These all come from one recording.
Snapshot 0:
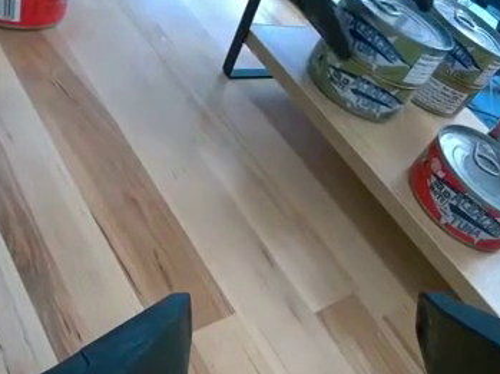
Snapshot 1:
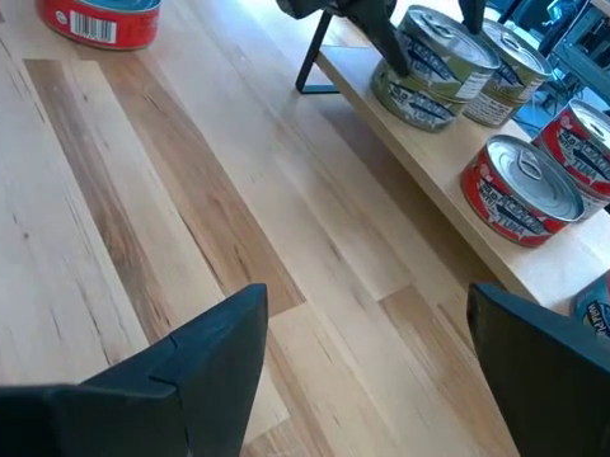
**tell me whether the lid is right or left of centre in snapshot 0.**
right

